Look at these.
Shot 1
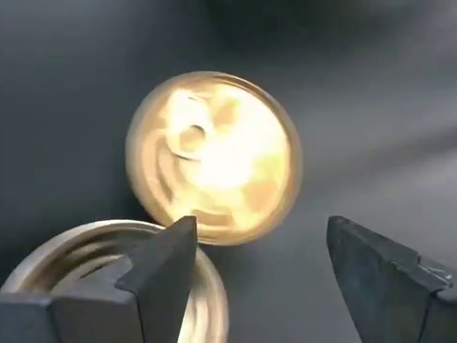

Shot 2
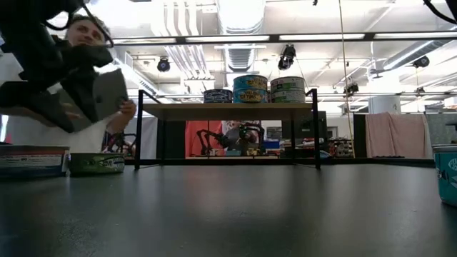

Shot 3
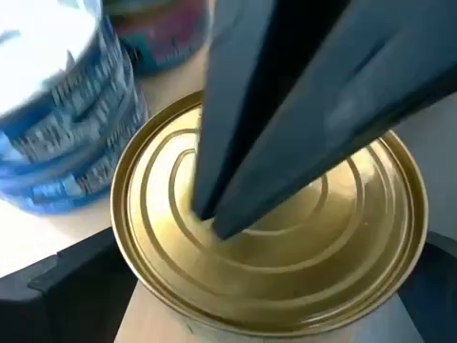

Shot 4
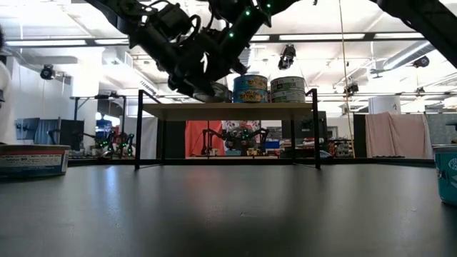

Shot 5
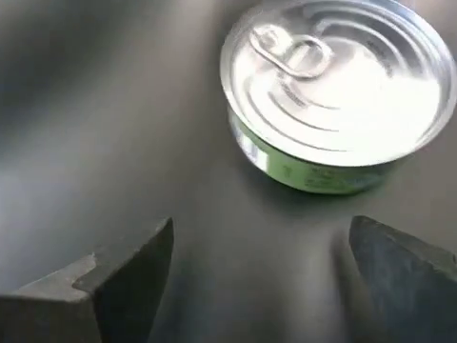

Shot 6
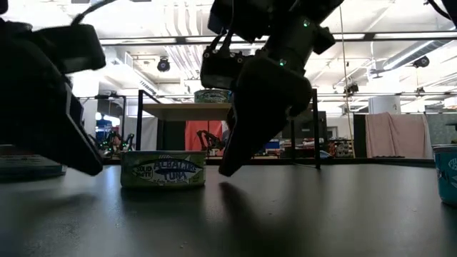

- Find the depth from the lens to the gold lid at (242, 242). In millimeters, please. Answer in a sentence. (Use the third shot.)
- The camera is 77mm from the gold lid at (242, 242).
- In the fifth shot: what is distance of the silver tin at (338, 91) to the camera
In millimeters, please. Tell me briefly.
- Approximately 112mm.
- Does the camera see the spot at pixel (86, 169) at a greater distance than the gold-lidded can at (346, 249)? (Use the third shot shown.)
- Yes.
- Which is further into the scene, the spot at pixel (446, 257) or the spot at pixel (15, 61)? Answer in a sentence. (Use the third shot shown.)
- The spot at pixel (15, 61) is further.
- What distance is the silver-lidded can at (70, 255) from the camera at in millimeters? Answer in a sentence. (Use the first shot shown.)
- It's roughly 120mm from the lens.
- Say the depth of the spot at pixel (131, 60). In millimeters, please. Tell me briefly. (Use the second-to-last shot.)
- Roughly 170mm from the viewpoint.
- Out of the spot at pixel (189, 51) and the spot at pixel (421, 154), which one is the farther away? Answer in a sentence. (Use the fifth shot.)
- The spot at pixel (189, 51) is further away.
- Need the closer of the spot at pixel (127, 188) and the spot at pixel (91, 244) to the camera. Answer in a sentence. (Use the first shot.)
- That's the spot at pixel (91, 244).
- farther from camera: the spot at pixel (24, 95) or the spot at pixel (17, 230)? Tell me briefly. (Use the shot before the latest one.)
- The spot at pixel (24, 95), by depth.
